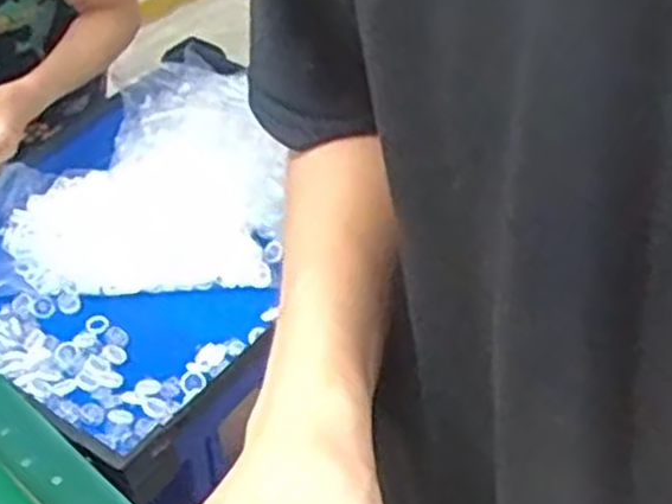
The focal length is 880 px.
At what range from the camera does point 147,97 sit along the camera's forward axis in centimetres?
122.3

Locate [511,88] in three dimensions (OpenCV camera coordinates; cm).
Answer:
(4.2, -3.9, 22.2)

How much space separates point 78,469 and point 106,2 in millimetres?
697

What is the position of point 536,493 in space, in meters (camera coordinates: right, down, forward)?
(0.058, 0.071, 0.252)

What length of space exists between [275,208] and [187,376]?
274 mm

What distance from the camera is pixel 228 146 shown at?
1.127 metres

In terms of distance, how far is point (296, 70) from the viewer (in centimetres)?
37.2

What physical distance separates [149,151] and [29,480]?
57.4cm

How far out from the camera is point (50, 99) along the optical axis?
113.5cm

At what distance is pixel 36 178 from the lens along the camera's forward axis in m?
1.126

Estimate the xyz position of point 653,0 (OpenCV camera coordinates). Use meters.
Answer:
(0.063, -0.049, 0.187)

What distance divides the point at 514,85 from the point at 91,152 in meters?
1.028

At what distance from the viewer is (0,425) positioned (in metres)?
0.679

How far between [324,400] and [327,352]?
0.071 feet

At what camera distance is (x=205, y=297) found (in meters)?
1.044

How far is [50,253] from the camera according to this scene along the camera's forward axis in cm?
105.5

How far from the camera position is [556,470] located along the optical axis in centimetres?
24.3
